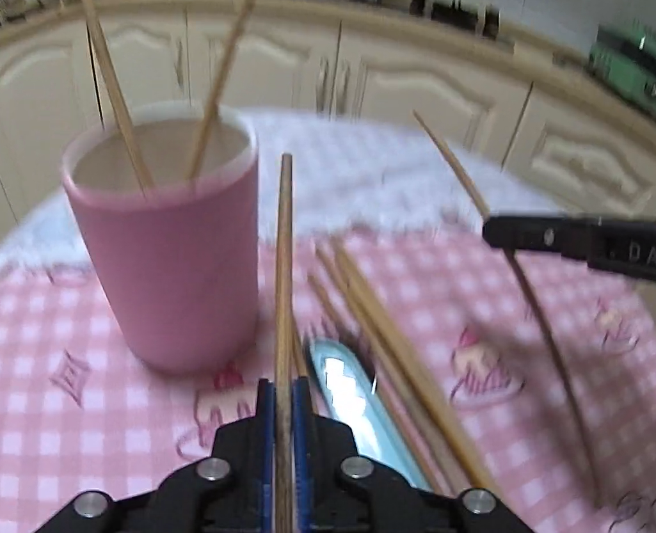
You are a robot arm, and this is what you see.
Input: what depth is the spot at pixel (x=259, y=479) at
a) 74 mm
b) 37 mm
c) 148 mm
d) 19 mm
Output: a
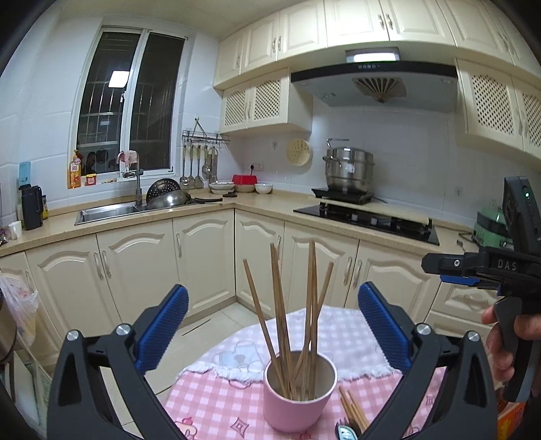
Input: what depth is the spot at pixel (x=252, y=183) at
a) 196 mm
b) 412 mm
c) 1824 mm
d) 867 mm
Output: c
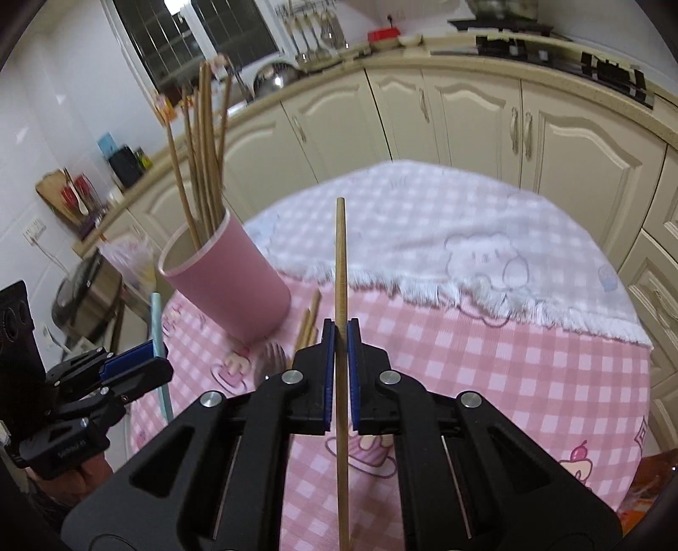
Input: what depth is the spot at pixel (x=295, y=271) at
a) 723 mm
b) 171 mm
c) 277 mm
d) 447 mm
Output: c
